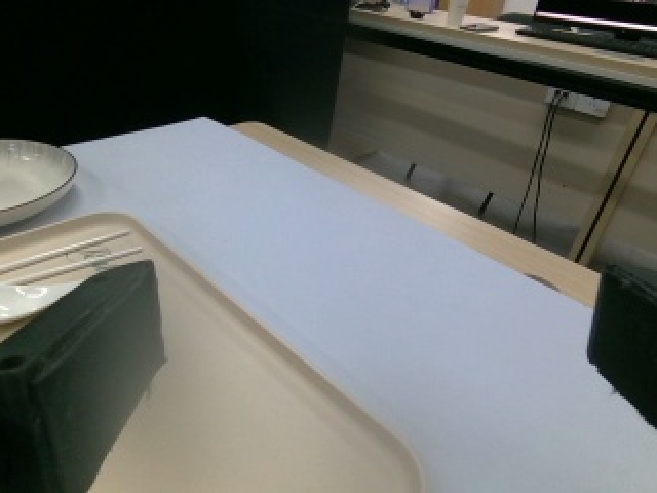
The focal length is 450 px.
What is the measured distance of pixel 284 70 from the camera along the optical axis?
1.226 meters

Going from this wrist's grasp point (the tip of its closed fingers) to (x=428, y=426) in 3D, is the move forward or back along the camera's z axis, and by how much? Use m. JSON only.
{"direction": "forward", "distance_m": 0.162}

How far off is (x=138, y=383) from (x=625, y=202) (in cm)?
157.8

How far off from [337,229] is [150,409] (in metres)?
0.255

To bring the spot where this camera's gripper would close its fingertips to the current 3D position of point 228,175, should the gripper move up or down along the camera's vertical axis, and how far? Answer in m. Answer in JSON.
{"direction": "up", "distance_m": 0.093}

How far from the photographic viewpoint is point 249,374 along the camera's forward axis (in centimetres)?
29.1

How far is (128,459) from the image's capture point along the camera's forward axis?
238 mm

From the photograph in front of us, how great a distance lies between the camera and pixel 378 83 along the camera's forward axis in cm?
176.6

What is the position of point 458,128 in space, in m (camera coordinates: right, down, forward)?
(0.475, -0.430, 1.616)

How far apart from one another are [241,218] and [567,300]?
1.054 feet

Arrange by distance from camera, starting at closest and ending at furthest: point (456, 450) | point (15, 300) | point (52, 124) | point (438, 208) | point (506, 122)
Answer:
point (456, 450)
point (15, 300)
point (438, 208)
point (52, 124)
point (506, 122)

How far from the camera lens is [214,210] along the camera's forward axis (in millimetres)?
473

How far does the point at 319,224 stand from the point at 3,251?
279 mm

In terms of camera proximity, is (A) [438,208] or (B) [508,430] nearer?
(B) [508,430]

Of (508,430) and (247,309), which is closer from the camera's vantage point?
(508,430)

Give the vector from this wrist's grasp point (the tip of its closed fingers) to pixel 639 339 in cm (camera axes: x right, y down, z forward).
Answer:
(4.2, 0.9, -3.8)

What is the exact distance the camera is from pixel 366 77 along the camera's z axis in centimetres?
179.4

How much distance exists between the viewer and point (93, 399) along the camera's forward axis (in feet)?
0.216

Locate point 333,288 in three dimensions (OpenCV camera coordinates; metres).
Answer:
(0.004, 0.036, 0.379)

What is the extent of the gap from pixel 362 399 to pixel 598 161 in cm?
136.9

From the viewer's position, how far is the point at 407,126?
1.758 meters

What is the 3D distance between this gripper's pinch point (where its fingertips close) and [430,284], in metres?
0.297

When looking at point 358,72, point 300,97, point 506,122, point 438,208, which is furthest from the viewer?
point 358,72

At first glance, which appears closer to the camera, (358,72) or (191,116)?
(191,116)

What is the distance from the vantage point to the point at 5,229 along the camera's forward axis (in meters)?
0.408

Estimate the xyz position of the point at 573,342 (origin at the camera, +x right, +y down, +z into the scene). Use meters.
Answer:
(0.194, 0.076, 0.349)

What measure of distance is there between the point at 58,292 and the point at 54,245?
0.265 feet
